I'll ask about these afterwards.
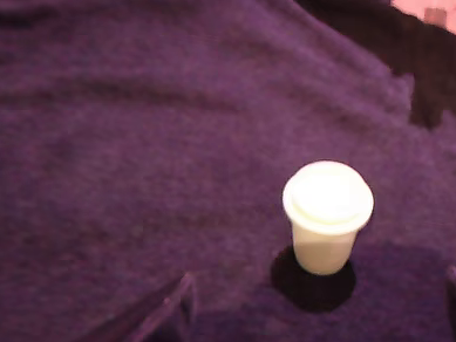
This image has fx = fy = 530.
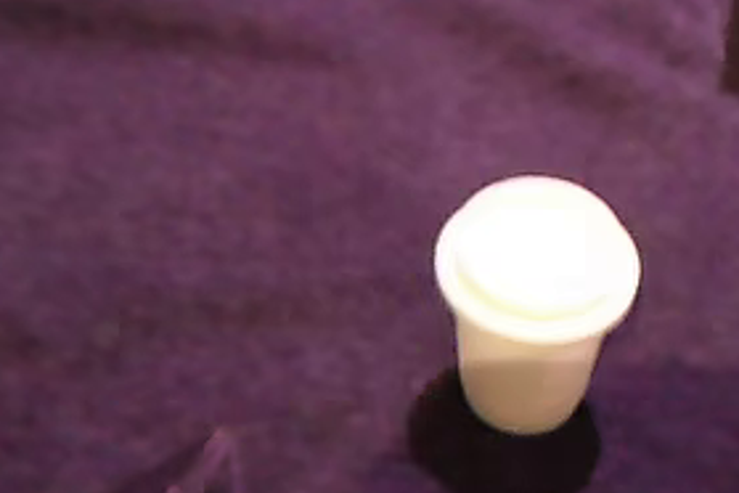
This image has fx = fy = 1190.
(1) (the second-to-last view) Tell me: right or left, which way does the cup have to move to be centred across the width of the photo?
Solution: left
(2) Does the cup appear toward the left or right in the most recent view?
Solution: right
